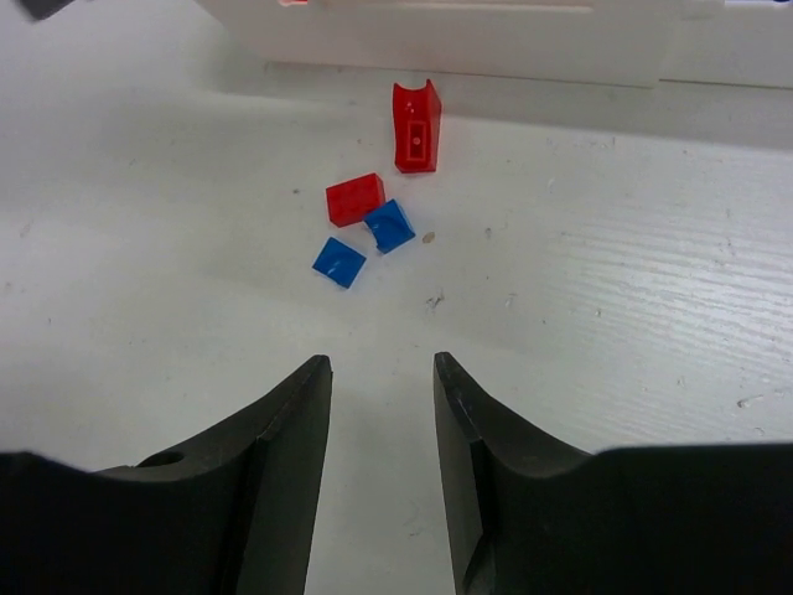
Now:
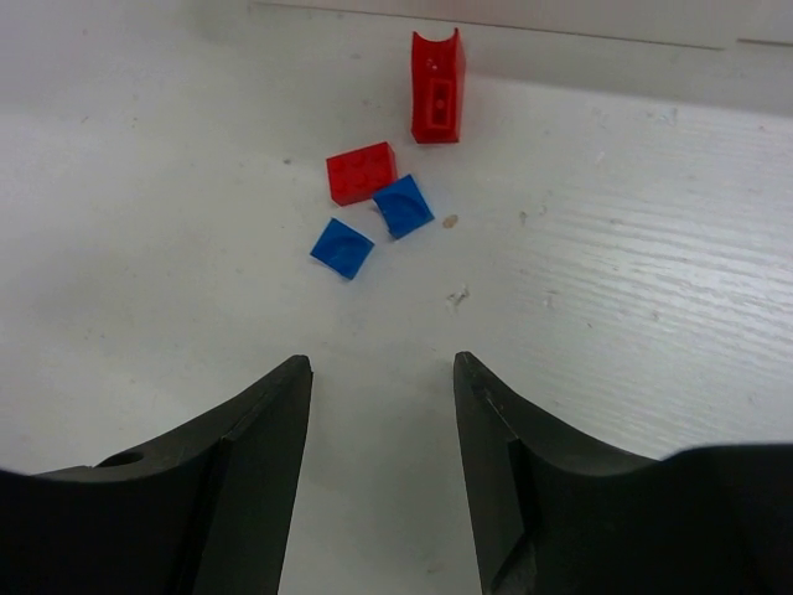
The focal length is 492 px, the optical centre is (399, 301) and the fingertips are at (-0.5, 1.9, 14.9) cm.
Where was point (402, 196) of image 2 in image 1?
[387, 218]
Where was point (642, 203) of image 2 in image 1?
[587, 218]
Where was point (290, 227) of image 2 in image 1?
[297, 245]
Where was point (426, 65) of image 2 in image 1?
[405, 109]
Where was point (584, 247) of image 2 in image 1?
[539, 256]
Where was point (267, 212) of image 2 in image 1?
[277, 234]
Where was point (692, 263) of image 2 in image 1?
[628, 267]
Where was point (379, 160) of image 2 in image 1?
[369, 188]
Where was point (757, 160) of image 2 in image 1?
[682, 179]
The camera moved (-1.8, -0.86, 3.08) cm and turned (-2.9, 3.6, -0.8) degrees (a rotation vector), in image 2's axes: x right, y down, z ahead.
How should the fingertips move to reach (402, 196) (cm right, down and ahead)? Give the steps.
In image 1: (387, 218)
Lens distortion: small
Without the rotation = (387, 218) rotated by (2.9, -3.6, 0.8) degrees = (357, 191)
Disparity in x = 357 − 402 = -45 px
Pixels from centre = 357 − 399 = -42 px
Depth = (focal length × move right − pixels from centre × move ahead) / disparity = (492 × (-1.8) − (-42) × 3.08) / (-45) = (-885.6 − (-129.36)) / (-45) = -756.24 / (-45) = 16.8 cm
Right of the camera = (x − centre x) × depth / focal length = (402 − 399) × 16.8 / 492 = 0.1 cm
Down from the camera = (y − centre y) × depth / focal length = (196 − 301) × 16.8 / 492 = -3.6 cm
From the fingertips = (right, down, depth) − fingertips = (0.1, -3.6, 16.8) − (-0.5, 1.9, 14.9) = (0.6, -5.5, 1.9) cm
Between the fingers? no
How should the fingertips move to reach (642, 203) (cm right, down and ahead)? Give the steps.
In image 1: (587, 218)
Lens distortion: small
Without the rotation = (587, 218) rotated by (2.9, -3.6, 0.8) degrees = (555, 197)
Disparity in x = 555 − 642 = -87 px
Pixels from centre = 555 − 399 = 156 px
Depth = (focal length × move right − pixels from centre × move ahead) / disparity = (492 × (-1.8) − 156 × 3.08) / (-87) = (-885.6 − 480.48) / (-87) = -1366.08 / (-87) = 15.7 cm
Right of the camera = (x − centre x) × depth / focal length = (642 − 399) × 15.7 / 492 = 7.8 cm
Down from the camera = (y − centre y) × depth / focal length = (203 − 301) × 15.7 / 492 = -3.1 cm
From the fingertips = (right, down, depth) − fingertips = (7.8, -3.1, 15.7) − (-0.5, 1.9, 14.9) = (8.3, -5.0, 0.8) cm
Between the fingers? no
